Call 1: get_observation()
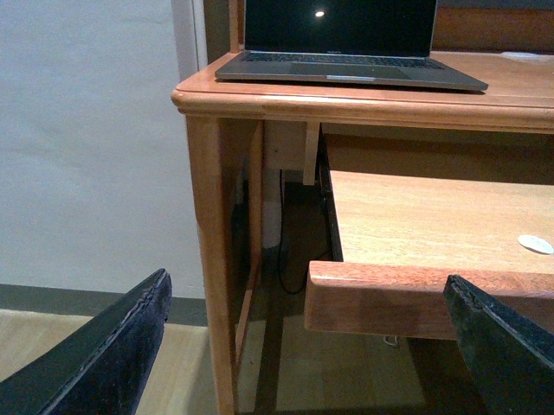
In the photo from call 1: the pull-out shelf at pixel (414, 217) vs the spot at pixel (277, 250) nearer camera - The pull-out shelf at pixel (414, 217)
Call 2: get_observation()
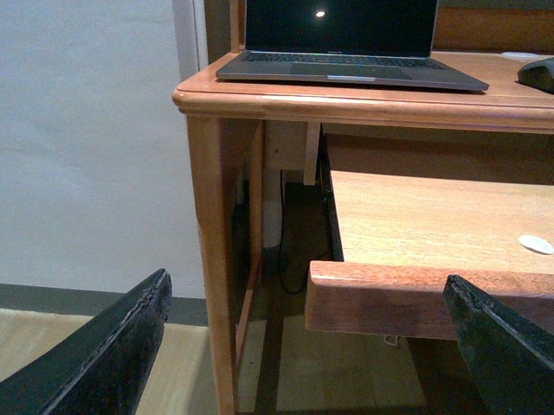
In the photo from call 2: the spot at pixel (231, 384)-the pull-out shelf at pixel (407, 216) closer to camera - The pull-out shelf at pixel (407, 216)
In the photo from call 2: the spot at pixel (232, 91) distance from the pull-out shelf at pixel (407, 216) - 21.0 centimetres
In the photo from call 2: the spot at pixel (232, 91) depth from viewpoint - 35.1 centimetres
